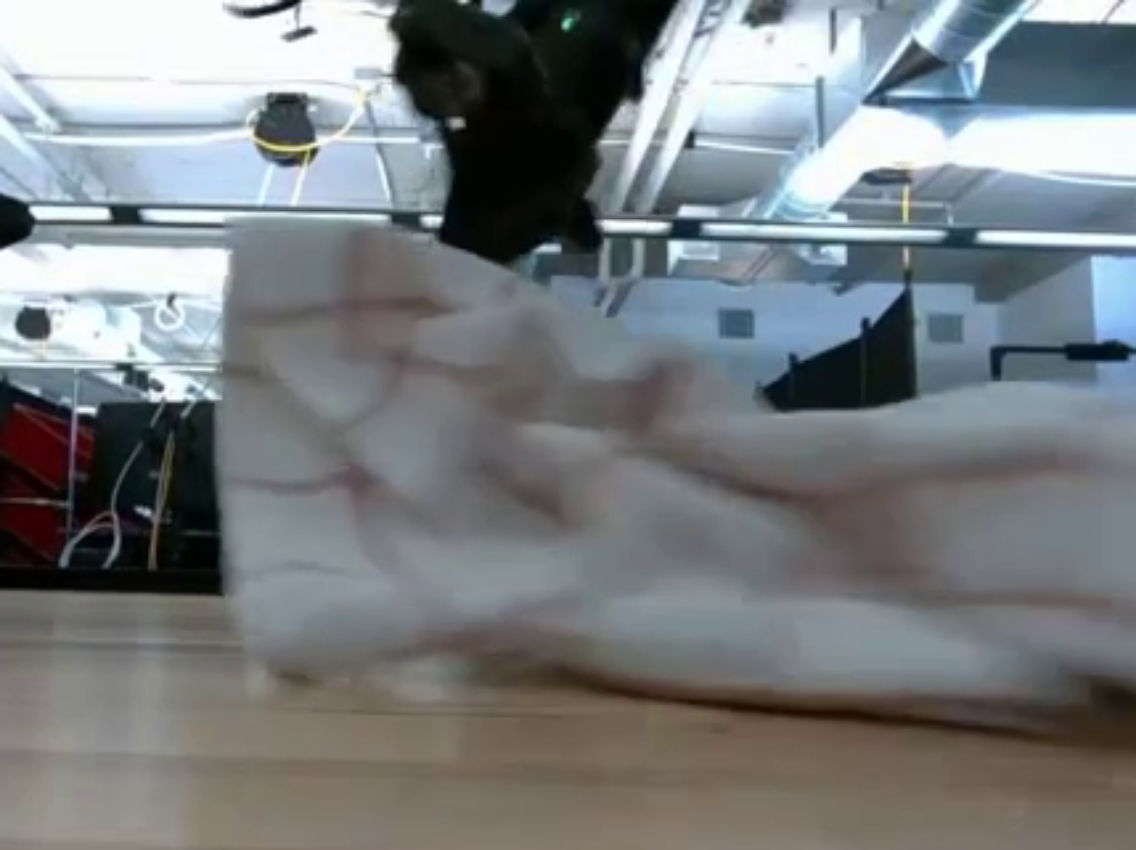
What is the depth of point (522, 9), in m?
0.405
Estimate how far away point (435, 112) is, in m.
0.463
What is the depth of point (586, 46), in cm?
39.1
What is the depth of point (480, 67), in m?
0.330
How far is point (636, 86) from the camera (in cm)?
42.0
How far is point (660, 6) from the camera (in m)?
0.399
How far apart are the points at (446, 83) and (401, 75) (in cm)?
2.4
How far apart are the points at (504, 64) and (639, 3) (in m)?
0.108
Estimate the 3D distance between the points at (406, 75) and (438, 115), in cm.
3.6
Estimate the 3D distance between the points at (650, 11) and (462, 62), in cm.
11.9
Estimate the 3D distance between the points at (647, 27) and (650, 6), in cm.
0.9
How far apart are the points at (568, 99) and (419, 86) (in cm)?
8.8
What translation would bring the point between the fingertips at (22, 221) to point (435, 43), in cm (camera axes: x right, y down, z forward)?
17.7, -6.1, -3.0
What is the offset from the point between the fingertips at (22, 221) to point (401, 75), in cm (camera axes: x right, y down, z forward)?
15.5, -9.3, 6.6
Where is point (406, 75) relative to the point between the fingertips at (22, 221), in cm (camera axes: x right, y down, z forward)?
15.8, -9.1, 6.4
